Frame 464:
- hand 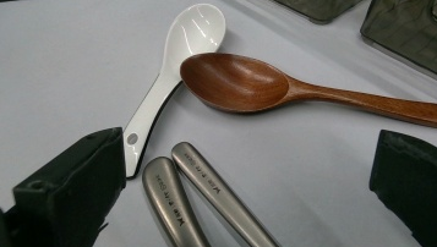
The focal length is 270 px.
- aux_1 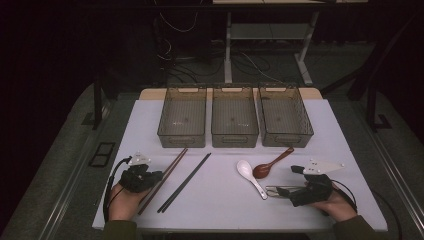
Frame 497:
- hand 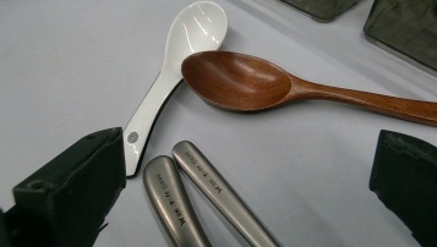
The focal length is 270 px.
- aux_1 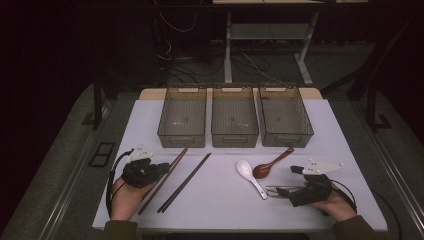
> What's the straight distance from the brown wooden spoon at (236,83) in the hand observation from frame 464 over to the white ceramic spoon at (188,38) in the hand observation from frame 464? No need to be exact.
0.05 m
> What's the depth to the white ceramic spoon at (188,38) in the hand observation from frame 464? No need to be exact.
0.18 m
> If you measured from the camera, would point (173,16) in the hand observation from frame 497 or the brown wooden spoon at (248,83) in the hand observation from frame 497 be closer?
the brown wooden spoon at (248,83) in the hand observation from frame 497
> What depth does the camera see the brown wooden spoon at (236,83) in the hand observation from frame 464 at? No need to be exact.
0.16 m
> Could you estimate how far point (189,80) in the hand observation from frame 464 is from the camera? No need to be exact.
0.16 m
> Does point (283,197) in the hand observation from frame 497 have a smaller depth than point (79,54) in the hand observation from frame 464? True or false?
true
